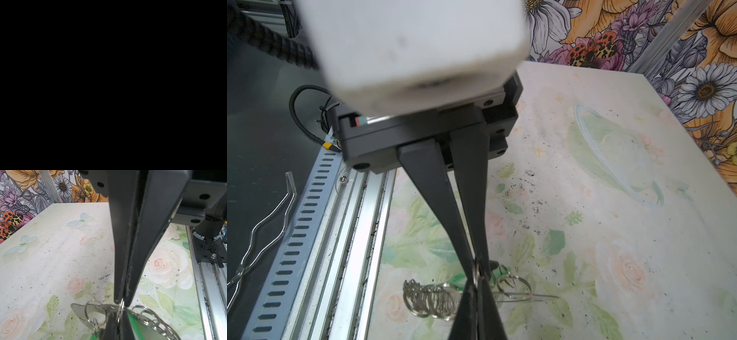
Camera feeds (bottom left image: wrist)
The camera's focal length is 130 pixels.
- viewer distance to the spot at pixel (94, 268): 37.3 cm.
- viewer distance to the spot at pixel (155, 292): 29.0 cm.
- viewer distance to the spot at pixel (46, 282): 37.0 cm.
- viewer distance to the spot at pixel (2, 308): 34.0 cm.
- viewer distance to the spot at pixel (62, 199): 84.9 cm.
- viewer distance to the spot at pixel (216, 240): 34.2 cm.
